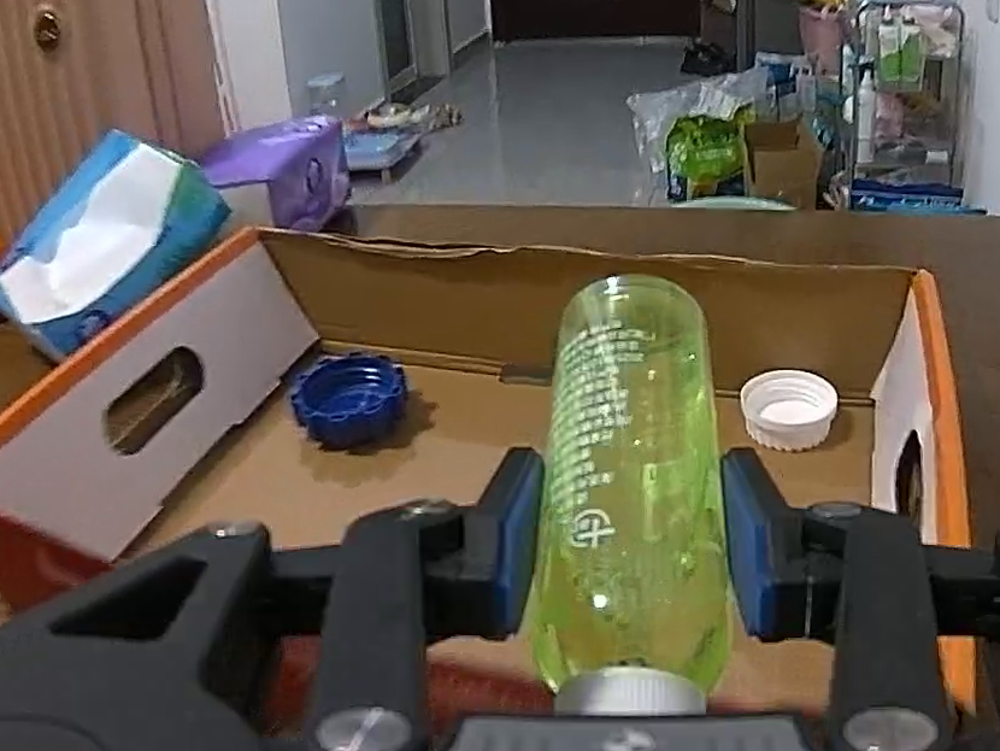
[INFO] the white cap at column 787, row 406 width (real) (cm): 4
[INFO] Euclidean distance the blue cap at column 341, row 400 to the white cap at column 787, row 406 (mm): 198
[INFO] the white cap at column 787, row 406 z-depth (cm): 38
